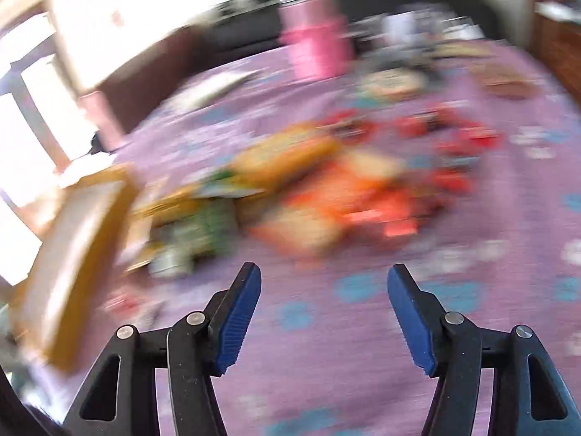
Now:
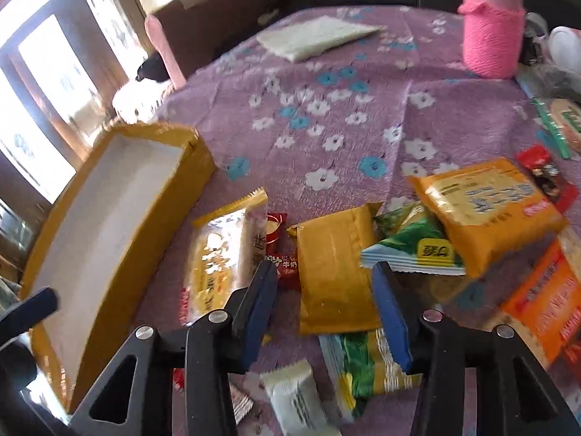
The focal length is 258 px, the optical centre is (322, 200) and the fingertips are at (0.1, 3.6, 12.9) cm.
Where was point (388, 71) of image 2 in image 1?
[255, 99]
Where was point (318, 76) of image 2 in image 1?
[210, 115]
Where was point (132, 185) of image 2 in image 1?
[86, 223]
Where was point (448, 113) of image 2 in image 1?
[284, 113]
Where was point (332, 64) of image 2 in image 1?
[220, 104]
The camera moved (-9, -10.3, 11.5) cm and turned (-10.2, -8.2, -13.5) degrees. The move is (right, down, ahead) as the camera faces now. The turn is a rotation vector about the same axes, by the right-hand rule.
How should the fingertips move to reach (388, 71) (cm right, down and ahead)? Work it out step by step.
Same point in image 1: (255, 99)
Lens distortion: too large to triangulate
Depth by eye: about 26.5 cm
Right of the camera: about 7.6 cm
Down from the camera: about -14.9 cm
From the fingertips = (right, down, depth) - fingertips = (7.6, -14.9, 26.5) - (0.1, 3.6, 12.9) = (7.5, -18.5, 13.6) cm
Between the fingers? no
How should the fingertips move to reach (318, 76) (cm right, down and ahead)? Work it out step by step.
Same point in image 1: (210, 115)
Lens distortion: too large to triangulate
Depth by eye: about 28.0 cm
Right of the camera: about -0.5 cm
Down from the camera: about -14.7 cm
From the fingertips = (right, down, depth) - fingertips = (-0.5, -14.7, 28.0) - (0.1, 3.6, 12.9) = (-0.6, -18.3, 15.1) cm
Between the fingers? no
